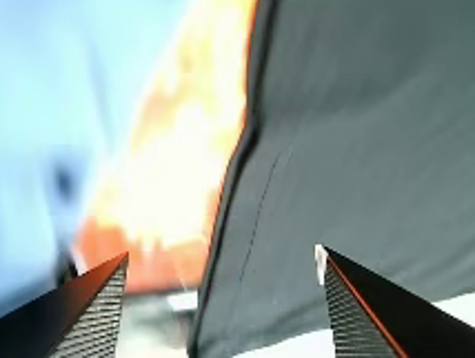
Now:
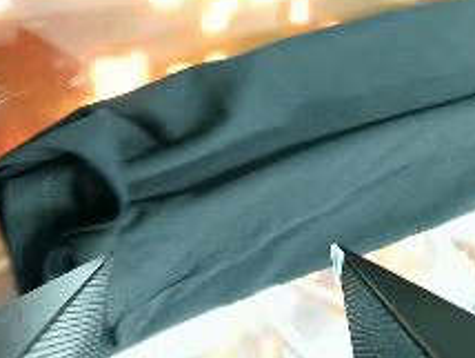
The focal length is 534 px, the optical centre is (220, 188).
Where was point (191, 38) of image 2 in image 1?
out of view
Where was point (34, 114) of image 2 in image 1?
out of view
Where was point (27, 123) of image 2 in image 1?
out of view
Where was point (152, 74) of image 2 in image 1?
out of view
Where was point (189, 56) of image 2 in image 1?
out of view
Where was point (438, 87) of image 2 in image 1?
out of view
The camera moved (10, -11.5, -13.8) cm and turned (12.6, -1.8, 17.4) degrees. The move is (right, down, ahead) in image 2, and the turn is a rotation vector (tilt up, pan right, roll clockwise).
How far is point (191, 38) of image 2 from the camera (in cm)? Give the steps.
Match in image 1: out of view, so can't triangulate
Depth by eye ≈ 26.7 cm
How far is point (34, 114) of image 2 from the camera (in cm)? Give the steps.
Match in image 1: out of view, so can't triangulate
Depth by eye ≈ 24.7 cm
